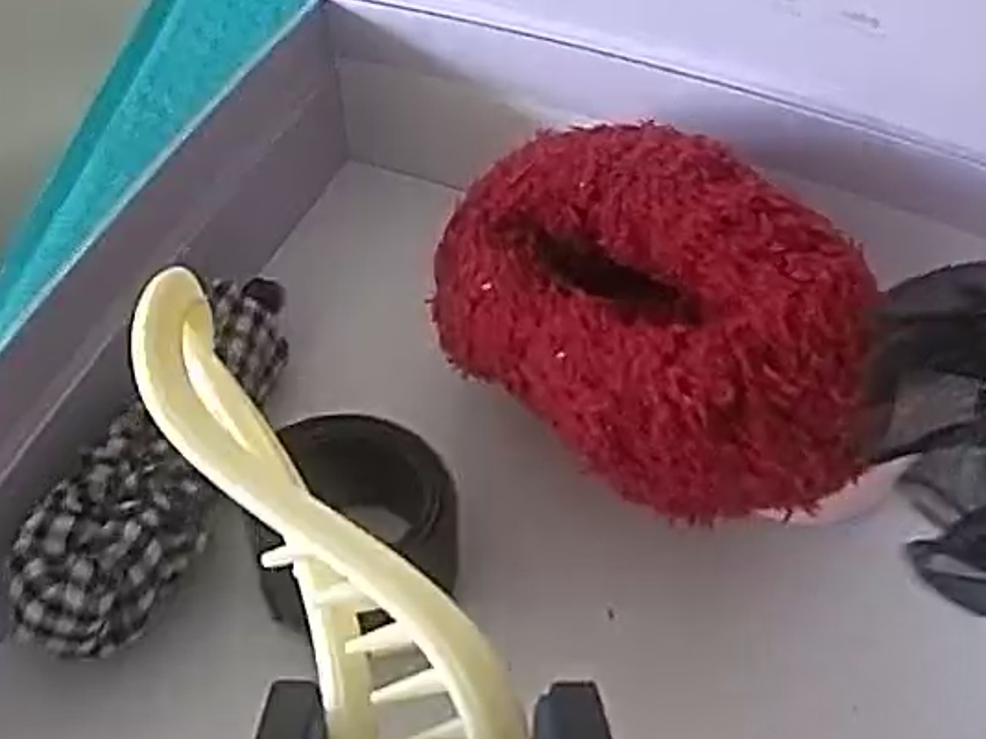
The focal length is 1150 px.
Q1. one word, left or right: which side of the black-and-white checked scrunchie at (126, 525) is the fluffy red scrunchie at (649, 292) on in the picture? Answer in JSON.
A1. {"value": "right"}

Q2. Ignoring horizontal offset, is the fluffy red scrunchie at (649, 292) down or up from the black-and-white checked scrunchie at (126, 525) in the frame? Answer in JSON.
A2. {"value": "up"}

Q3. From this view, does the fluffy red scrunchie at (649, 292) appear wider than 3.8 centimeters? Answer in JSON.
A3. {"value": true}

